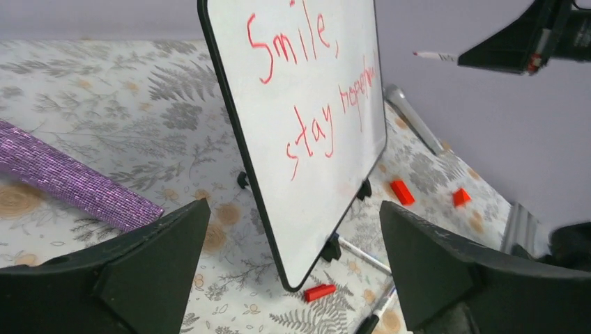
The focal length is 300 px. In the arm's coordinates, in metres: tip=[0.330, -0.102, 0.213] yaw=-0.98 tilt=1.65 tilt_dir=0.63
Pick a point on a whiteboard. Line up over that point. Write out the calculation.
Whiteboard: pixel (294, 46)
Where the gripper would land: (204, 329)
Offset right in the picture ≈ 0.000 m
Offset up in the picture ≈ 0.207 m
Picture right, in the arm's axes = (cos(yaw), sin(yaw)) = (cos(-0.98), sin(-0.98)) = (0.557, -0.830)
Picture up, in the arm's axes = (-sin(yaw), cos(yaw)) = (0.830, 0.557)
Move = offset right × picture right + offset up × picture up = 0.000 × (0.557, -0.830) + 0.207 × (0.830, 0.557) = (0.172, 0.115) m
Goal = tip + move = (0.330, -0.102) + (0.172, 0.115) = (0.502, 0.013) m
Length of the move = √(0.172² + 0.115²) = 0.207 m
Already lined up (within 0.02 m)? 0.207 ≥ 0.02, so no
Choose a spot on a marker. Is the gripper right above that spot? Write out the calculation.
Marker: pixel (374, 319)
Where the gripper would land: (204, 329)
Offset right in the picture ≈ 0.197 m
Offset up in the picture ≈ 0.035 m
Picture right, in the arm's axes = (cos(yaw), sin(yaw)) = (cos(-0.98), sin(-0.98)) = (0.557, -0.830)
Picture up, in the arm's axes = (-sin(yaw), cos(yaw)) = (0.830, 0.557)
Move = offset right × picture right + offset up × picture up = 0.197 × (0.557, -0.830) + 0.035 × (0.830, 0.557) = (0.139, -0.144) m
Goal = tip + move = (0.330, -0.102) + (0.139, -0.144) = (0.469, -0.246) m
Length of the move = √(0.139² + (-0.144)²) = 0.200 m
Lined up (within 0.02 m)? 0.200 ≥ 0.02, so no
